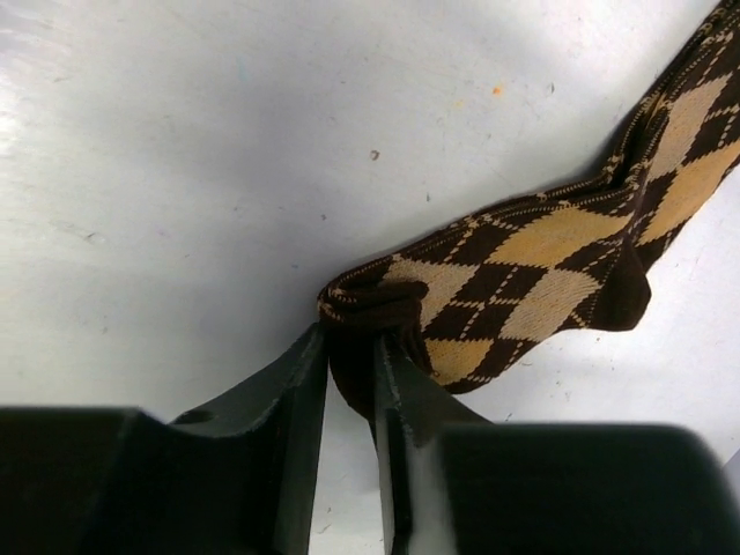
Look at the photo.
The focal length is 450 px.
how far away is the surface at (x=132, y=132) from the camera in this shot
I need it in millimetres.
101mm
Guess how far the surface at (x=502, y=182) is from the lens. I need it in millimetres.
155mm
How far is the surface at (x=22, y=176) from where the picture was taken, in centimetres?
9.6cm
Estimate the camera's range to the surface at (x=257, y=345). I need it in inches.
5.7in
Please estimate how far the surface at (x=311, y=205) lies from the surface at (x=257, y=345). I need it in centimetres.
4.9cm
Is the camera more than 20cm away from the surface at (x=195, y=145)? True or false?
False
